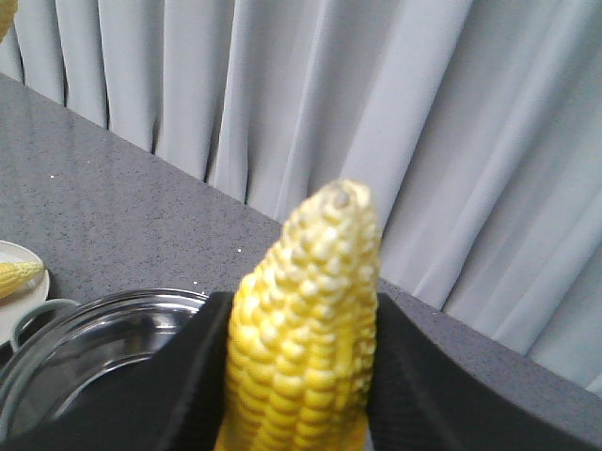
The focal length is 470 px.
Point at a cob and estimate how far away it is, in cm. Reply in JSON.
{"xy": [302, 333], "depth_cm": 9.3}
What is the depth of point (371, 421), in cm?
10.1
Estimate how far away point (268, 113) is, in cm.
72.9
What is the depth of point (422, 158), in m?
0.634
